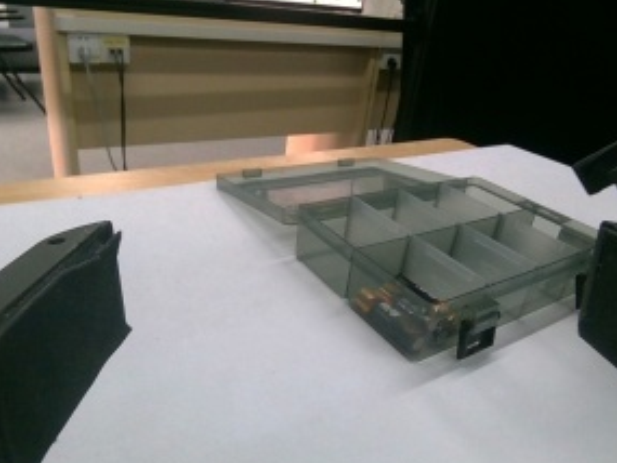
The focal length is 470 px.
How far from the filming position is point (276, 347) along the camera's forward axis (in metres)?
0.257

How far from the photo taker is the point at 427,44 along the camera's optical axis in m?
1.307

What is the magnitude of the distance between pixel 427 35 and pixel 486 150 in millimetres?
764

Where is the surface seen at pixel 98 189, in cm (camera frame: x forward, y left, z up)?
(43.6, 19.7, 4.0)

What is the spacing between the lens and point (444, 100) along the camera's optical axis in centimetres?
133.1

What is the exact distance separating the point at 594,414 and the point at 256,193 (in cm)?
29.8

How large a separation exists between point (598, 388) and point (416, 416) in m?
0.114

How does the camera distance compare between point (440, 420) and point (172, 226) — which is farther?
point (172, 226)

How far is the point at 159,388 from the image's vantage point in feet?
0.727

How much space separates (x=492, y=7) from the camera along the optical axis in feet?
3.753

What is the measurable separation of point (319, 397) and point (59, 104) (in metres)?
1.435

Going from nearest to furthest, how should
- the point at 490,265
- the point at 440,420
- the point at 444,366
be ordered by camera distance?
the point at 440,420 → the point at 444,366 → the point at 490,265

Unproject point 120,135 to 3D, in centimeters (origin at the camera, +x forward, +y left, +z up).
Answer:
(148.0, 59.8, 30.6)

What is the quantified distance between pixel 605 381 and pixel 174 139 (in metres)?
1.488

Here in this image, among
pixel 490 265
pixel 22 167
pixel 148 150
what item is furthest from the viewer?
pixel 22 167

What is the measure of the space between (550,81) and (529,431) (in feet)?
3.277

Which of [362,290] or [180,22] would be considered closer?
[362,290]

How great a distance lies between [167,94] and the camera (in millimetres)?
1488

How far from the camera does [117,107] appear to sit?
1438 mm

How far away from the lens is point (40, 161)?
2165 millimetres

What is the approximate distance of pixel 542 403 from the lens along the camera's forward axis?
0.245 m

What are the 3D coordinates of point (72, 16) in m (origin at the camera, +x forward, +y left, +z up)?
(1.276, 0.650, 0.594)

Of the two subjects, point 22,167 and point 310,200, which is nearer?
point 310,200
